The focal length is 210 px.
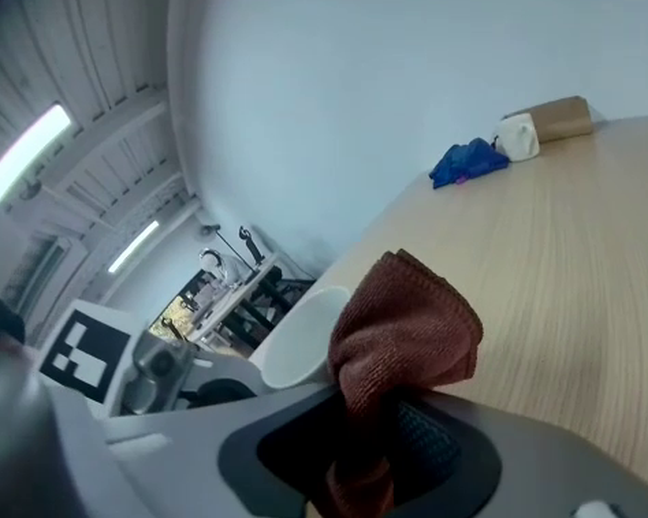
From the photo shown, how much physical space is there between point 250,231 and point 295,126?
2026 mm

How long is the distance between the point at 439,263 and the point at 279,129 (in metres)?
1.240

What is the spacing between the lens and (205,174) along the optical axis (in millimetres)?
2544

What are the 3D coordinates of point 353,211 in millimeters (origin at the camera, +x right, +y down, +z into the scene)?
(170, -289, 1221)

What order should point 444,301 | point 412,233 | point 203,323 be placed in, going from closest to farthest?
point 444,301 → point 412,233 → point 203,323

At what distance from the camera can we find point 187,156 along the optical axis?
255.1cm

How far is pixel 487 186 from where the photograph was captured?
1.072 ft

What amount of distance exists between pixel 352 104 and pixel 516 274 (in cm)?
88.4

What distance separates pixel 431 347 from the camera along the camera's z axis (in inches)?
3.24

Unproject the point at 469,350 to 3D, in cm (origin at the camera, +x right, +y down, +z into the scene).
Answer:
(7.5, 4.8, 8.4)

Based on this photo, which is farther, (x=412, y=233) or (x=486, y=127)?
(x=486, y=127)

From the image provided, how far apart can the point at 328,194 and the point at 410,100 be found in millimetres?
742

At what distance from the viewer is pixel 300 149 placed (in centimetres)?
114.7

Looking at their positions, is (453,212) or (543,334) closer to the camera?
(543,334)

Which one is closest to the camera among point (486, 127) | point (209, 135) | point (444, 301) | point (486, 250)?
point (444, 301)

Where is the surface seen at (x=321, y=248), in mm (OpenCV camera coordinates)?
(-19, -95, 1796)

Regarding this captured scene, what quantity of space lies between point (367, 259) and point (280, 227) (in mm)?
1762

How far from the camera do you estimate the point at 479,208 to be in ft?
0.950

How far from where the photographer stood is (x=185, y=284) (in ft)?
13.230

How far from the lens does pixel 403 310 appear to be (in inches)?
3.66

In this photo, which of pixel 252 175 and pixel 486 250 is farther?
pixel 252 175

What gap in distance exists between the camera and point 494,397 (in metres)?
0.093

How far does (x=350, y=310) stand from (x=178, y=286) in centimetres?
496.0
